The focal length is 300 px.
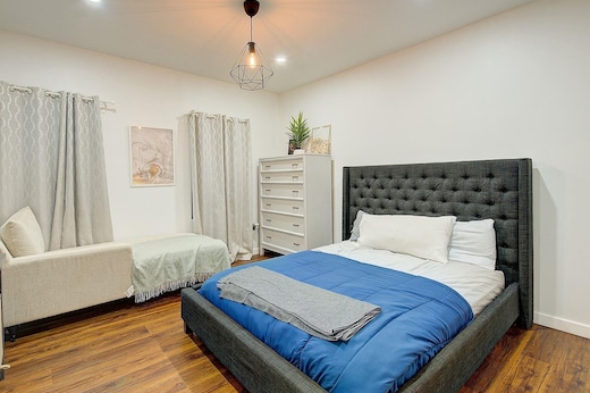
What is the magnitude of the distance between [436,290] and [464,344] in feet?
1.14

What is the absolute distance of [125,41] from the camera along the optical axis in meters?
2.77

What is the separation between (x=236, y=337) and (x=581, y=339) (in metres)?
2.51

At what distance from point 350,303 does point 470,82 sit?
2.35 m

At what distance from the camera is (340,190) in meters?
3.93

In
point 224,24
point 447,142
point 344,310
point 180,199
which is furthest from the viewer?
point 180,199

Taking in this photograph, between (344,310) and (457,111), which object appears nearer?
(344,310)

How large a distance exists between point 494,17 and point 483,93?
631mm

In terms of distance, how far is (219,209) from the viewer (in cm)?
394

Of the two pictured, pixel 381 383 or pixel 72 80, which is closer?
pixel 381 383

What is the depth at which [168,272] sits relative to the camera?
285 cm

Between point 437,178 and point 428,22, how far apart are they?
140 centimetres

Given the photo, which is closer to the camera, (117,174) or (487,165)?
(487,165)

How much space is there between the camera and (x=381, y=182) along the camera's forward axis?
333cm

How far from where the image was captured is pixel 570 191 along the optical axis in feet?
7.82

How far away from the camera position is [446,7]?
242 centimetres

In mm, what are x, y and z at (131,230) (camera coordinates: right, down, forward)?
(-1897, 383, 3310)

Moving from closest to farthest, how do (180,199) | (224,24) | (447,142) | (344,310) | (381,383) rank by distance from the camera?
(381,383) → (344,310) → (224,24) → (447,142) → (180,199)

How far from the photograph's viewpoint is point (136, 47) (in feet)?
9.51

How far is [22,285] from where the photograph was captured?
210cm

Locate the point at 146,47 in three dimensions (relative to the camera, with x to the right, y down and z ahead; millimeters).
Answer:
(-1546, -1553, 2909)

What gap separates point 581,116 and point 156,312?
12.2ft

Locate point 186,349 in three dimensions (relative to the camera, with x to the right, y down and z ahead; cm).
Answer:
(-78, 108, 211)
